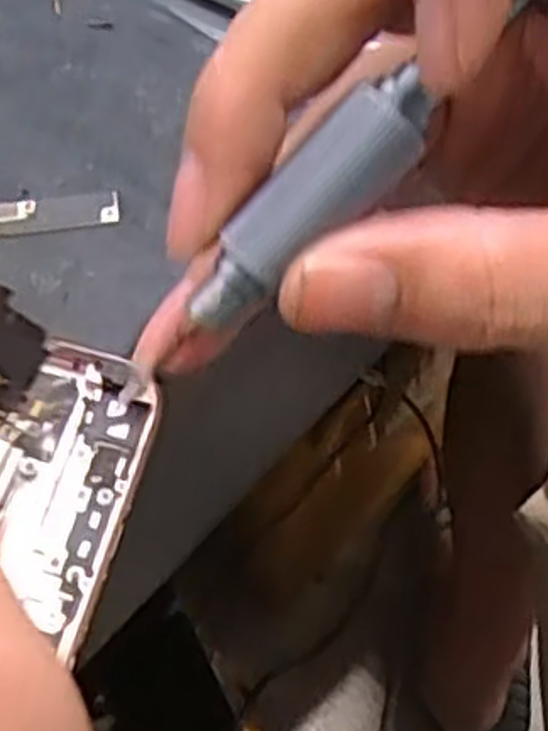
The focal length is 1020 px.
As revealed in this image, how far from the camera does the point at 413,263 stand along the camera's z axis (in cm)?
16.1

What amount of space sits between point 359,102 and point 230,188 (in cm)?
2.5

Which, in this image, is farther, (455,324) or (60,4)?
(60,4)

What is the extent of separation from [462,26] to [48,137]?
0.12 m

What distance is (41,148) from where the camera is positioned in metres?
0.23

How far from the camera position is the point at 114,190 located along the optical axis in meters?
0.22

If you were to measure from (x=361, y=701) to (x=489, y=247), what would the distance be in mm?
796

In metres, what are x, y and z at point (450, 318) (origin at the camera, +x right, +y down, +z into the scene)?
(0.028, -0.008, 0.164)

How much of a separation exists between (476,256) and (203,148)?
0.154 feet

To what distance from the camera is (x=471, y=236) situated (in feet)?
0.53

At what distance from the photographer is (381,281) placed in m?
0.16

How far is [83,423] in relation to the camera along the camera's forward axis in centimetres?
19.5

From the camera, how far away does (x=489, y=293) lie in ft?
0.53

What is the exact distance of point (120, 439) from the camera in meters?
0.20

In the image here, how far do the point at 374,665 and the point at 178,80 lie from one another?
742 mm

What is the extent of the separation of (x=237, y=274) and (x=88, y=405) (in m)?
0.05

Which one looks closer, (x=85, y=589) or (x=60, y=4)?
(x=85, y=589)

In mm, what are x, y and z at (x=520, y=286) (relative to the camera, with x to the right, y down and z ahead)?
(39, -13, 161)

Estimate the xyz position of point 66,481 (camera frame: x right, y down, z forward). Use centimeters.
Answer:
(-3.8, 2.1, 19.0)

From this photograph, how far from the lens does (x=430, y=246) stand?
0.16 m
